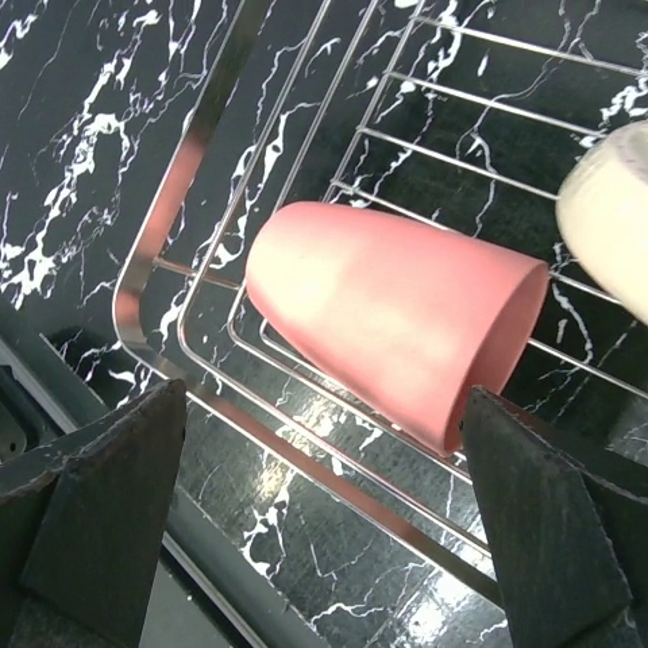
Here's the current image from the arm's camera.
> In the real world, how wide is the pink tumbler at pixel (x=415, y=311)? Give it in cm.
Around 6.5cm across.
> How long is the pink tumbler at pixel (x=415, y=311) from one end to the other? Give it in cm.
11.7cm or so.
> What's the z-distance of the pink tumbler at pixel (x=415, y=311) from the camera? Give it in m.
0.170m, roughly.
